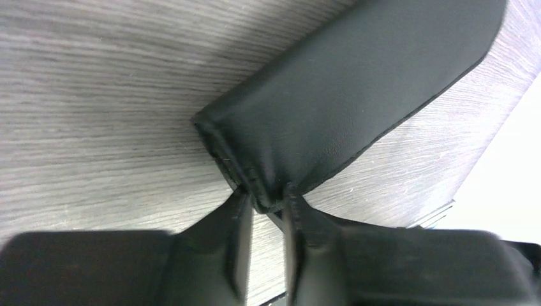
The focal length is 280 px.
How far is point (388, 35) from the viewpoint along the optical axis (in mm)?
150

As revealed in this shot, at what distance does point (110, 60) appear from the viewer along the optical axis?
91mm

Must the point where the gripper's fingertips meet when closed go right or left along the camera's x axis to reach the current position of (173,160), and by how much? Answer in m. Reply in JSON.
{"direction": "left", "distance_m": 0.042}

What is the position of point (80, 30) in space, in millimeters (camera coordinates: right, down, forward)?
(-58, -37, 83)

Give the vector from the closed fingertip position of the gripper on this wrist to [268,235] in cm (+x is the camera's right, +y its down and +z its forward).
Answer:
(0.2, 4.5, 6.5)

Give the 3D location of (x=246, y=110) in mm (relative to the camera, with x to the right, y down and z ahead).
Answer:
(-10, -19, 120)

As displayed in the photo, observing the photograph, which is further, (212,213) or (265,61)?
(265,61)

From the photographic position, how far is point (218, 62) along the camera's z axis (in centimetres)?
11.6

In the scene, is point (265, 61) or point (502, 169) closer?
point (265, 61)

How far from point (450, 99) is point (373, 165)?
12.8 cm

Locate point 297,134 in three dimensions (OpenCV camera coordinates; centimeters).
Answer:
(1.4, -1.0, 14.1)

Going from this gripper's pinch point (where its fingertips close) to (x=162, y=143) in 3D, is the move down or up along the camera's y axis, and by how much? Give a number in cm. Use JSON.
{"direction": "up", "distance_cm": 2.3}

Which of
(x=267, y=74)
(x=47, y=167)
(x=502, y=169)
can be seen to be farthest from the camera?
(x=502, y=169)

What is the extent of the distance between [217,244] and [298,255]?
27mm

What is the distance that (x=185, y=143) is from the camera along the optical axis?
12.6 centimetres

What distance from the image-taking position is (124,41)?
0.299 ft

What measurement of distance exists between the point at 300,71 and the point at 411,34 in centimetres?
8.4

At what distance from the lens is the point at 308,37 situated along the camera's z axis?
13.4 cm

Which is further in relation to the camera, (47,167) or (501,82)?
(501,82)

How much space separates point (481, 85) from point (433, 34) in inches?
9.49

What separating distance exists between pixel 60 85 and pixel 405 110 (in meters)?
0.192

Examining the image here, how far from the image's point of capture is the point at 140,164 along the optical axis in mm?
117

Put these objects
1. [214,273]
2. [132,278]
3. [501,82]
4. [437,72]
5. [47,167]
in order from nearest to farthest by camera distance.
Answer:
[132,278] → [214,273] → [47,167] → [437,72] → [501,82]

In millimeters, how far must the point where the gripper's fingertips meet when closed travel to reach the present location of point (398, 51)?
111

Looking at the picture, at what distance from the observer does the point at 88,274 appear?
0.031m

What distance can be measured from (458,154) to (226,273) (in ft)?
1.662

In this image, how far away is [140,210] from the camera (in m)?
0.129
